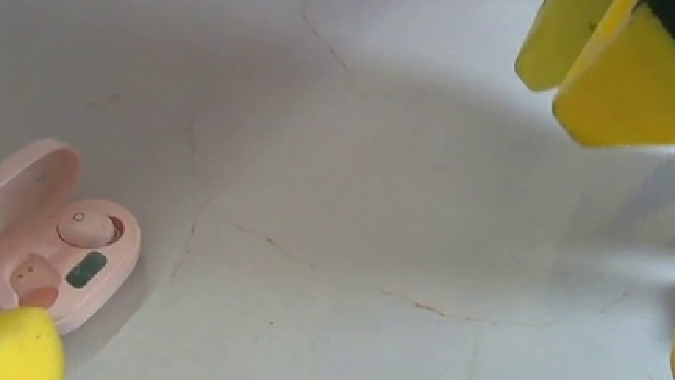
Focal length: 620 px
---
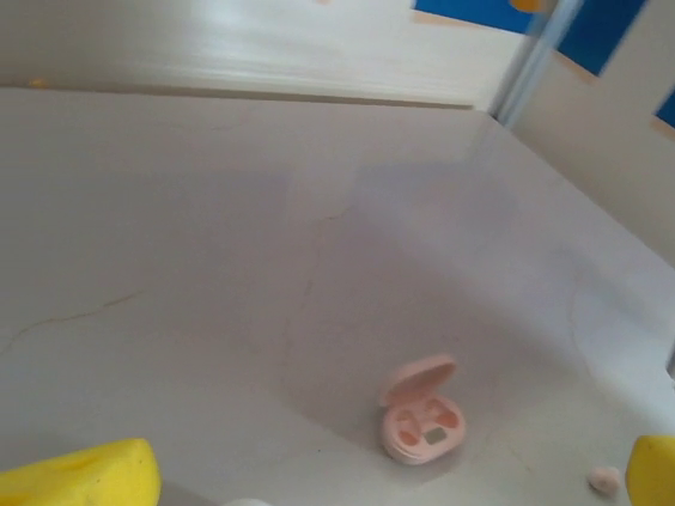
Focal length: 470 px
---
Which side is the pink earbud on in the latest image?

right

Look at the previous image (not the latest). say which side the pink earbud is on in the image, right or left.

left

